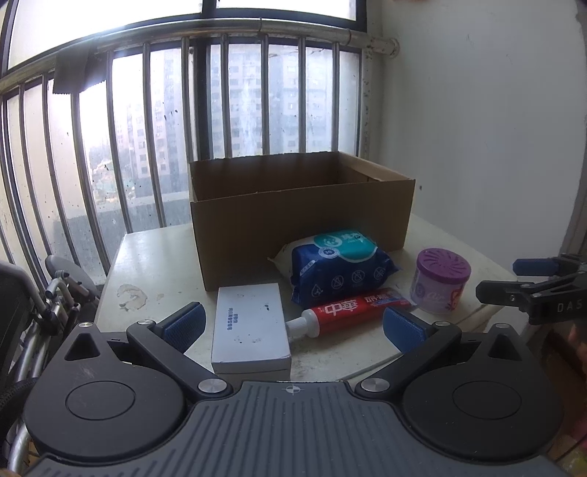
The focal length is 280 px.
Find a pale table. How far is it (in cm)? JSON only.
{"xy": [160, 263], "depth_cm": 35.9}
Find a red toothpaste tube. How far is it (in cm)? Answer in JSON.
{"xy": [352, 312], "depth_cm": 24.9}
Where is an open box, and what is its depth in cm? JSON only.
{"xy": [305, 224], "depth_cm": 30.8}
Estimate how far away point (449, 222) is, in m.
0.696
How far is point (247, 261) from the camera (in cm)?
30.4
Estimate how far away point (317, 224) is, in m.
0.313
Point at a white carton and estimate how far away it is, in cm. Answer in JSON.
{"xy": [250, 326], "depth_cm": 21.1}
